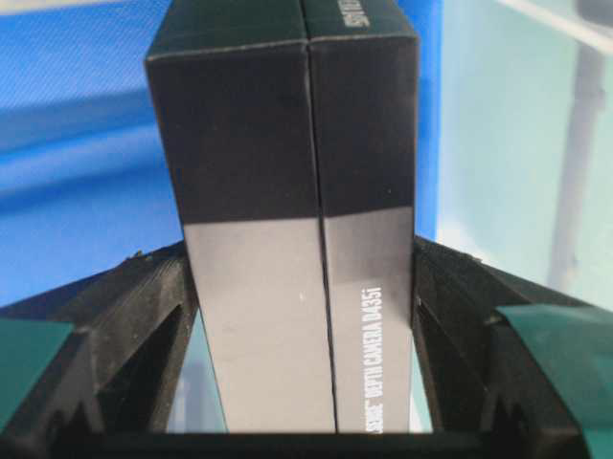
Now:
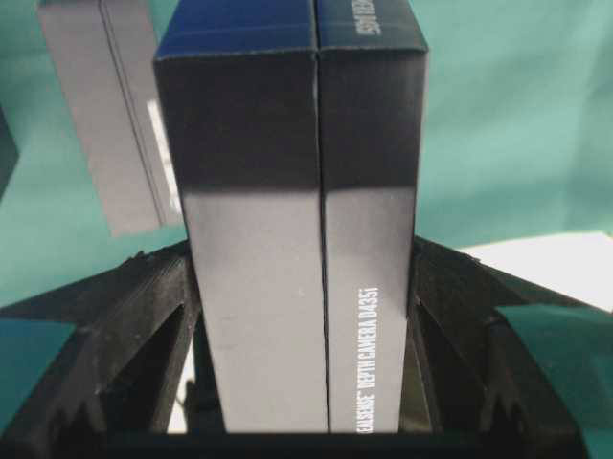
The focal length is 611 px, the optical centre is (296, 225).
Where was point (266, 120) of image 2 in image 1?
moved
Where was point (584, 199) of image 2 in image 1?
out of view
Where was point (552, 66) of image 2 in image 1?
out of view
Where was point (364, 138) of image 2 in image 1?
moved
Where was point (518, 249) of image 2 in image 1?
out of view
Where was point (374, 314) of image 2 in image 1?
moved
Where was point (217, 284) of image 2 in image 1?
moved
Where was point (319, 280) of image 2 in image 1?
moved
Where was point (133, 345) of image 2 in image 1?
on the gripper
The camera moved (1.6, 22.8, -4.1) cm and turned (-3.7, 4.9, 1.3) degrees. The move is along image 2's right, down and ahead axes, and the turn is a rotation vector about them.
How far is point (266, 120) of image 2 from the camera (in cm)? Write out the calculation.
In image 1: it moved, so can't triangulate
Depth ≈ 12.5 cm
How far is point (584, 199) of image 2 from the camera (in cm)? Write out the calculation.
In image 1: out of view, so can't triangulate
Depth ≈ 56.4 cm
